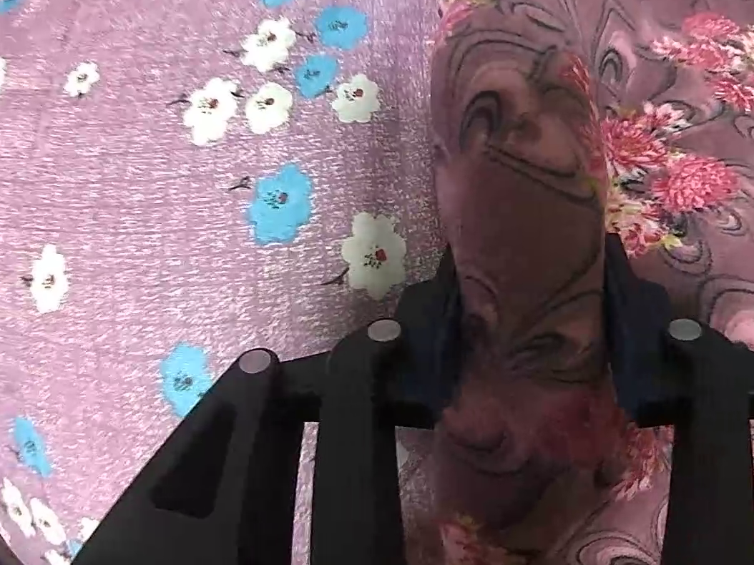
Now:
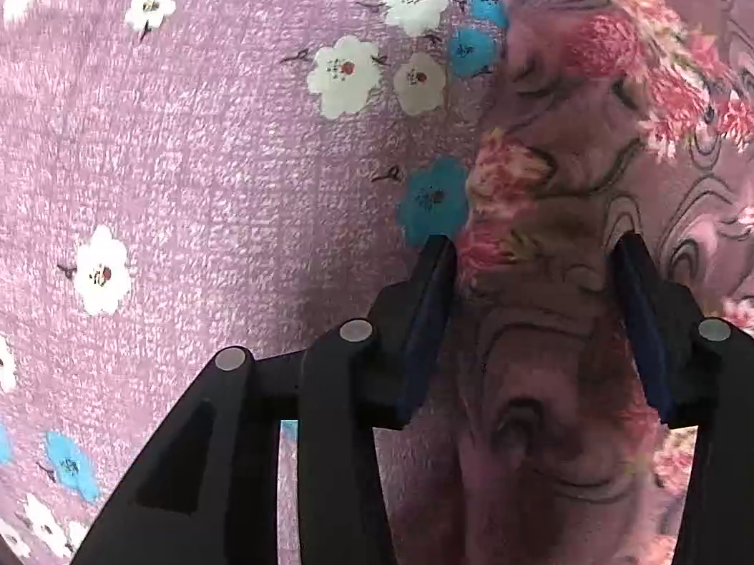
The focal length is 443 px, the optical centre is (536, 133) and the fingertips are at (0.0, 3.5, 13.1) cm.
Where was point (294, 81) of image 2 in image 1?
[175, 119]
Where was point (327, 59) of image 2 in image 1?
[198, 98]
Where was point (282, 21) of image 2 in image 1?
[169, 74]
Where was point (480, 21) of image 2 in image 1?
[328, 47]
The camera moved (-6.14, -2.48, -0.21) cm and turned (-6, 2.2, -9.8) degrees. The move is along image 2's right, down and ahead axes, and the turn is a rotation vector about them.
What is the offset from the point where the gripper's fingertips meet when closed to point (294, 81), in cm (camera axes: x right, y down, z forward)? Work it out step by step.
Same point in image 1: (175, 119)
Lens distortion: too large to triangulate
Estimated depth ≈ 11.7 cm
Right of the camera ≈ -7.2 cm
Down from the camera ≈ -1.5 cm
Offset = (right, down, depth) - fingertips = (-7.2, -1.5, 11.7) - (0.0, 3.5, 13.1) = (-7.2, -5.0, -1.4) cm
If I closed now, would that point be between the fingertips? no
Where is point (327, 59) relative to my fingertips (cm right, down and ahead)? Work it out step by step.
Same point in image 1: (198, 98)
Lens distortion: too large to triangulate
Estimated depth ≈ 12.4 cm
Right of the camera ≈ -6.4 cm
Down from the camera ≈ -2.3 cm
Offset = (right, down, depth) - fingertips = (-6.4, -2.3, 12.4) - (0.0, 3.5, 13.1) = (-6.4, -5.8, -0.7) cm
If I closed now, would that point be between the fingertips? no
